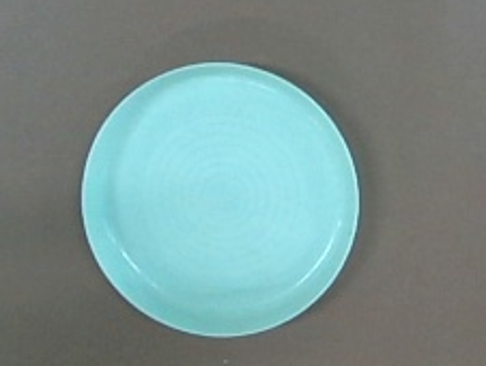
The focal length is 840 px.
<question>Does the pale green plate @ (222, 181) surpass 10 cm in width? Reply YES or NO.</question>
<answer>YES</answer>
